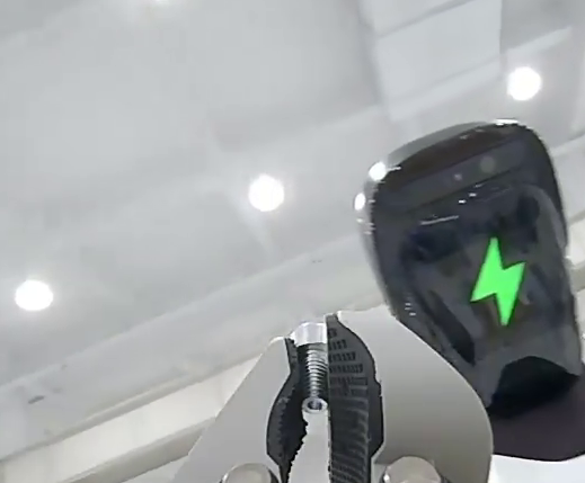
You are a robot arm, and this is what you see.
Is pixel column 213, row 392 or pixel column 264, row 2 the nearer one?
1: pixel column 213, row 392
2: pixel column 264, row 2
2
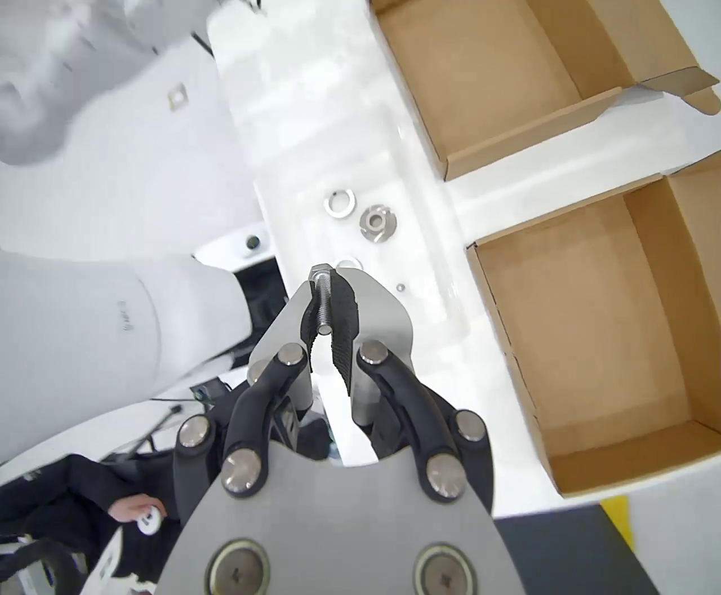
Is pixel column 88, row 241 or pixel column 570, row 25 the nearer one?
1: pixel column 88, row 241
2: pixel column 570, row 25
2
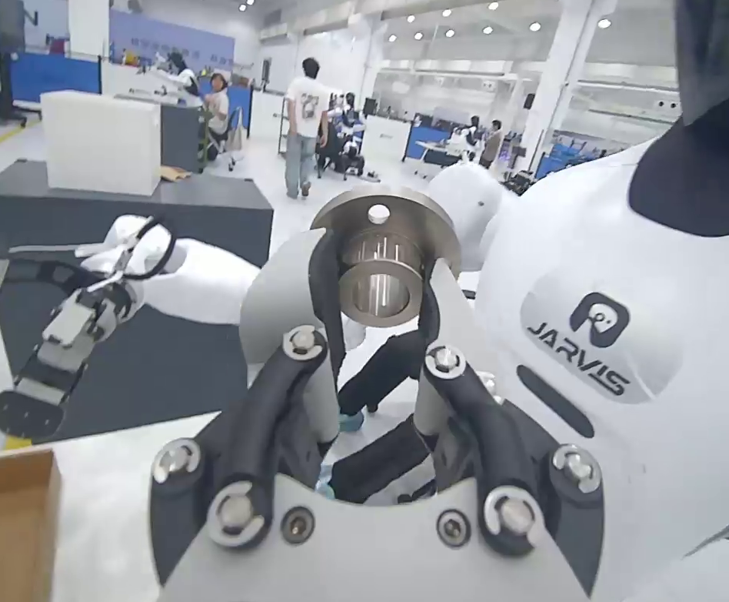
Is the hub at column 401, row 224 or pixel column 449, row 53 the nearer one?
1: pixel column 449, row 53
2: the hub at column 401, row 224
2
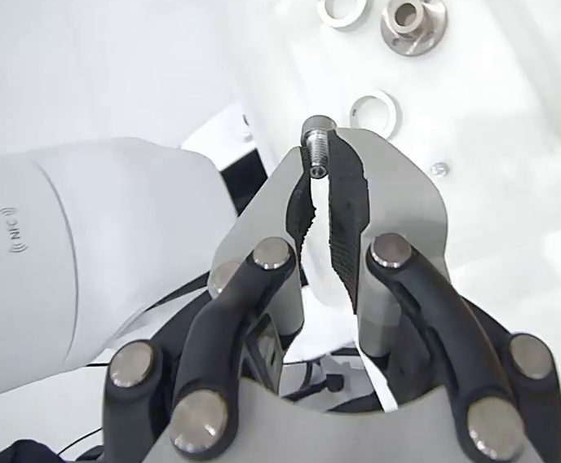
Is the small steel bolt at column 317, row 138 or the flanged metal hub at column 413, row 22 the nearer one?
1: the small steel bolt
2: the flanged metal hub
1
